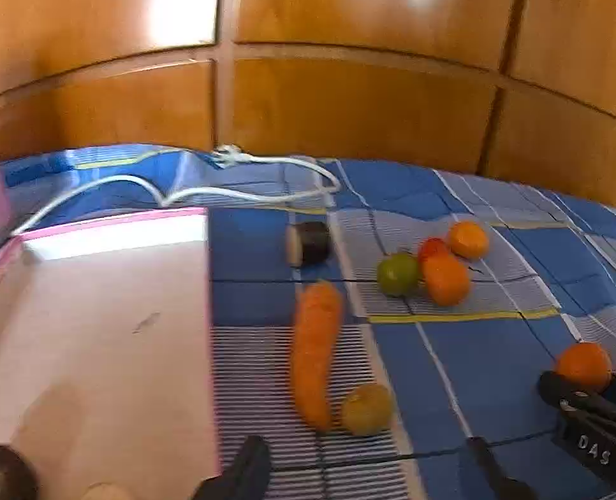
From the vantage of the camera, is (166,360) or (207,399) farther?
(166,360)

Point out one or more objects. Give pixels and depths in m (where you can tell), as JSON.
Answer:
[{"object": "white cable", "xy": [240, 192]}, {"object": "dark round fruit", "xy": [2, 495]}, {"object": "carrot", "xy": [316, 351], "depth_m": 0.203}, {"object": "orange", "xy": [584, 364], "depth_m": 0.186}, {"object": "pink tray", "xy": [211, 342]}, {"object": "yellow-green fruit", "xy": [367, 409], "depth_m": 0.171}]

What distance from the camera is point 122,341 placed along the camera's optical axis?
22.4 cm

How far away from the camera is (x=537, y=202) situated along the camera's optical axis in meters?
0.485

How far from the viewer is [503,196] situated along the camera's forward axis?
487 millimetres

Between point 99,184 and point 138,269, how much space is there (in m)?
0.218

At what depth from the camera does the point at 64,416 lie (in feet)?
0.561

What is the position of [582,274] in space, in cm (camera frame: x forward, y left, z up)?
(32.8, -27.5, -1.1)

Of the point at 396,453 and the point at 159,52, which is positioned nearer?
the point at 396,453

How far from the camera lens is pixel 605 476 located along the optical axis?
10.2 cm

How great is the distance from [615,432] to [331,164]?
438 millimetres

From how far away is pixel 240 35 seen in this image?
1.441ft

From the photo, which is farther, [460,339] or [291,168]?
[291,168]

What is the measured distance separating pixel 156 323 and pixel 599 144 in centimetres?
72.9

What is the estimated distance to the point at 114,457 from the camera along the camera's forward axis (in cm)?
15.4

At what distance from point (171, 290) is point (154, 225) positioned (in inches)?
3.14

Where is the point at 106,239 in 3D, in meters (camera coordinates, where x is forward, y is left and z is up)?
(0.317, 0.178, 0.018)

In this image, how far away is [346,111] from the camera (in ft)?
1.664
